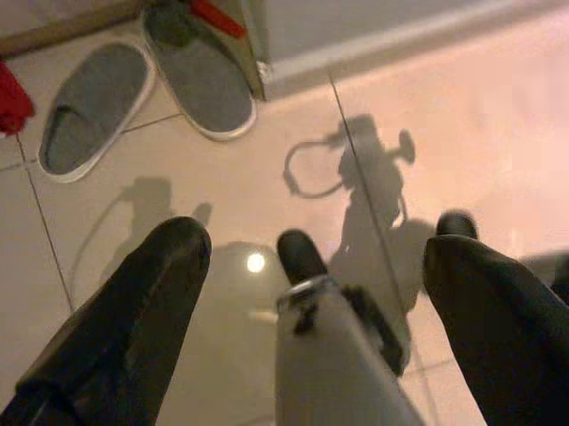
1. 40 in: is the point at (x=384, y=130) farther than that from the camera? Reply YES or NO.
NO
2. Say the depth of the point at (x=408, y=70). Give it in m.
From the lens, the point at (x=408, y=70) is about 0.599 m away.
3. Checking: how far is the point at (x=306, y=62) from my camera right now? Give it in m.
From where the picture was taken, the point at (x=306, y=62) is about 0.527 m away.
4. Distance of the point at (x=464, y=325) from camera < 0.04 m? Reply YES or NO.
NO
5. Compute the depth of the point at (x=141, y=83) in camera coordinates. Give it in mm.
Along the camera's viewing axis, the point at (x=141, y=83) is 578 mm out.
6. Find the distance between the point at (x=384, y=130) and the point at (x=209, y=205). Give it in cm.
The straight-line distance between the point at (x=384, y=130) and the point at (x=209, y=205) is 31.9 cm.
